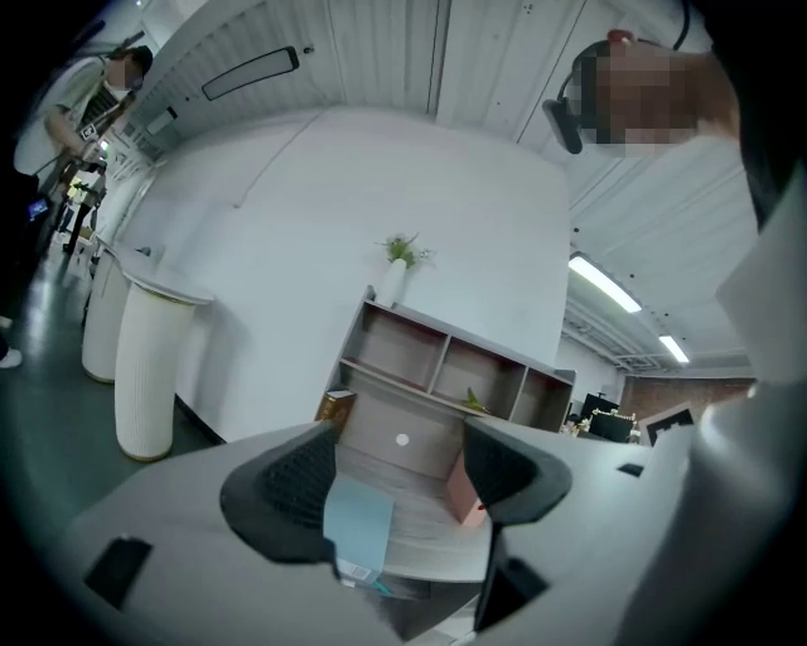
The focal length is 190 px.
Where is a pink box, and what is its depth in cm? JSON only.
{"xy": [463, 496], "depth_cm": 47.2}
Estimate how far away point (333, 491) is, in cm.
35.1
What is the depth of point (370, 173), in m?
0.879
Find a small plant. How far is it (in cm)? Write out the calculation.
Location: (401, 247)
Edge pixels: (402, 234), (414, 265)
Span in pixels = √((414 − 402)² + (265 − 234)²) = 33 px
True span ≈ 12.9 cm
Depth = focal length × true span ÷ span in pixels = 190 × 12.9 ÷ 33 = 74.3 cm
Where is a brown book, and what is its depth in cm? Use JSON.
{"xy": [337, 403], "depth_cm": 56.2}
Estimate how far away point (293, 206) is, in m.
0.850
